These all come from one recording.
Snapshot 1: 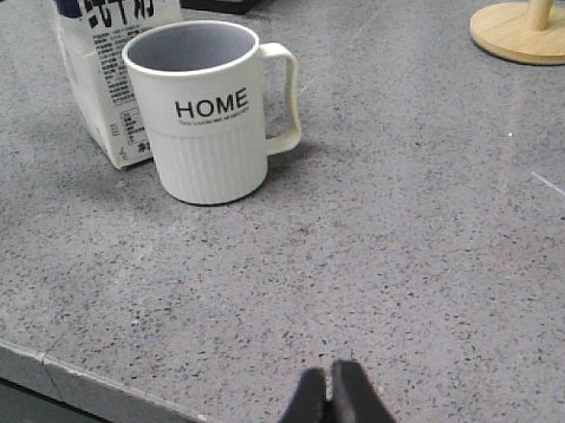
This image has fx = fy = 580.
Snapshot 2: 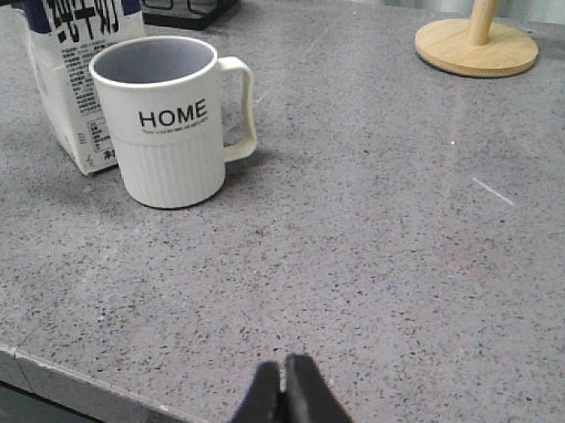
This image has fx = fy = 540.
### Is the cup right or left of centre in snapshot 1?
left

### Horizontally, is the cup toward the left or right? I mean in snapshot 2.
left

